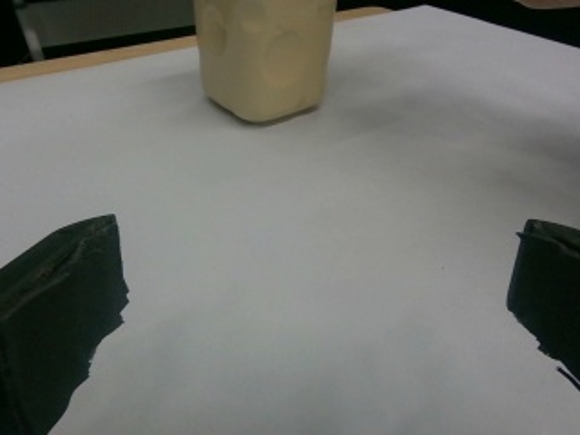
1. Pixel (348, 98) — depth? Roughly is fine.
35 centimetres
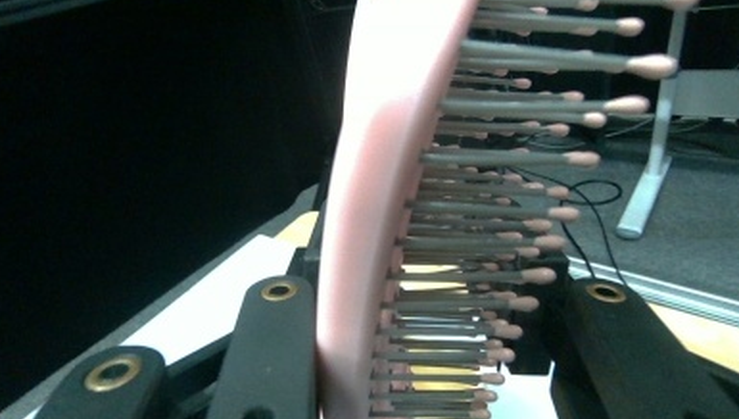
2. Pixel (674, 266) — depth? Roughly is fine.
116 centimetres
